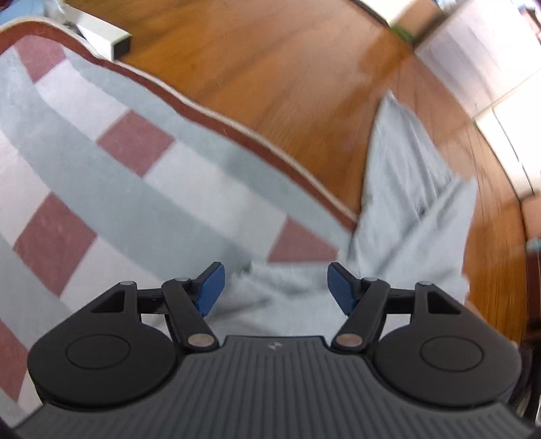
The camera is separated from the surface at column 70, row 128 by 18.1 centimeters.
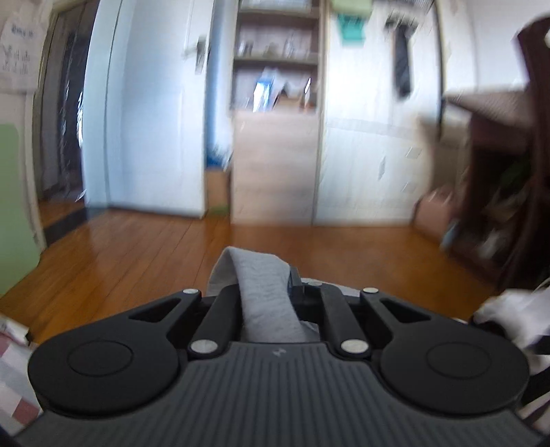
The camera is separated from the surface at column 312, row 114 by 126.1 centimeters.
